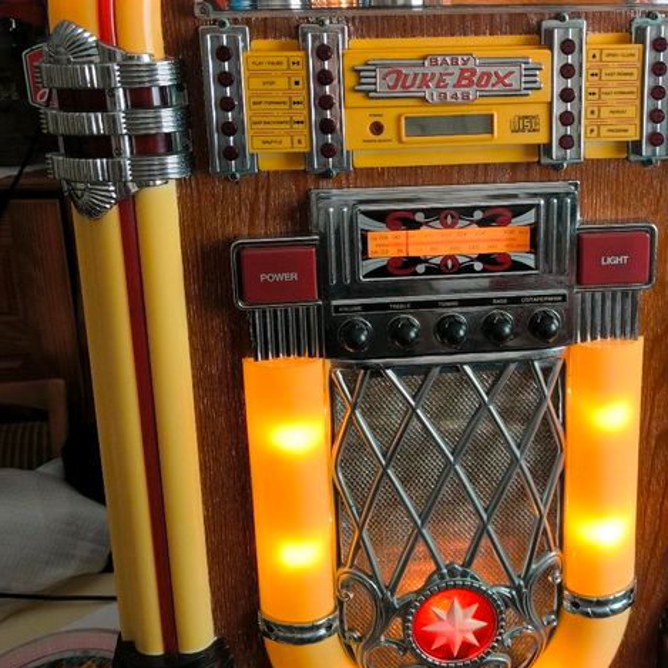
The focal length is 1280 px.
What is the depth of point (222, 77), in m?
0.620
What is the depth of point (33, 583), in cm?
98.7
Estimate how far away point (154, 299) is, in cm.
63.6
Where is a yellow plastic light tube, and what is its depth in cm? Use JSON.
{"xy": [312, 557], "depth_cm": 67.9}
